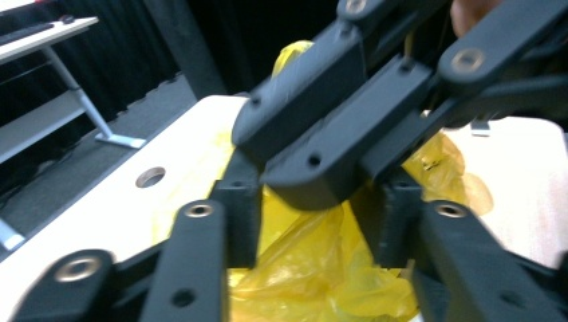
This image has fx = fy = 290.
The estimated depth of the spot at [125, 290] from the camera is 0.07 m.
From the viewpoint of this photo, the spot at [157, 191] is 0.42 m away.
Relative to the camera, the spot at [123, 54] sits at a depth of 2.15 m.
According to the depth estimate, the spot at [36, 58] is 1.67 m from the camera.
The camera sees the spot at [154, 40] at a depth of 2.36 m.
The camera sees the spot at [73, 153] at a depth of 1.93 m.
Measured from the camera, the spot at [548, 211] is 0.28 m away.
